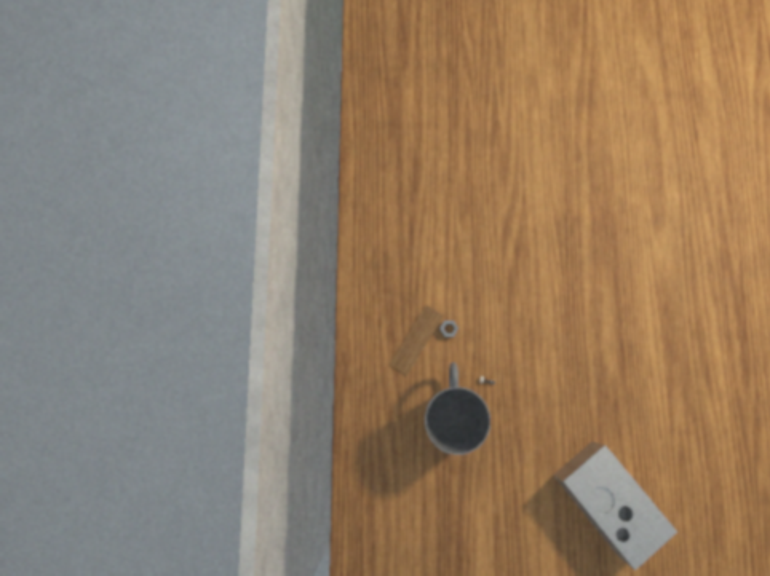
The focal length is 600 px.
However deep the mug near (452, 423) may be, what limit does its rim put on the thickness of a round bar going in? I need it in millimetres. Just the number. 89
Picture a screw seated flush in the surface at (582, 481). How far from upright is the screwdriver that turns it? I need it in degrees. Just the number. 1
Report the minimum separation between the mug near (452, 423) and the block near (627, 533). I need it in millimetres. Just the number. 134
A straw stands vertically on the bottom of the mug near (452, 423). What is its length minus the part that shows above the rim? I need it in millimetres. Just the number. 105
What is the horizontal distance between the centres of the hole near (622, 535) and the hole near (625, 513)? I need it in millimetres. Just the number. 29
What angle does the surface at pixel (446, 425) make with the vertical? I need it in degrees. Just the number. 90
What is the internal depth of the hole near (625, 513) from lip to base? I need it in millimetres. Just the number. 28
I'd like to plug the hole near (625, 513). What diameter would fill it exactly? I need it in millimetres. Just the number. 22
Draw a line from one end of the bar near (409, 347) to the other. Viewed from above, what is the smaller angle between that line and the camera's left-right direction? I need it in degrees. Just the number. 58
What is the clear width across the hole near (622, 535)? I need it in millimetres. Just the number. 20
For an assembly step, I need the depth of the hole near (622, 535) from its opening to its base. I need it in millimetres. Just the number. 21
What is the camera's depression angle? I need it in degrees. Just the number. 80
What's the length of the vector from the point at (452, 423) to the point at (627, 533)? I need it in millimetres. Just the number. 295
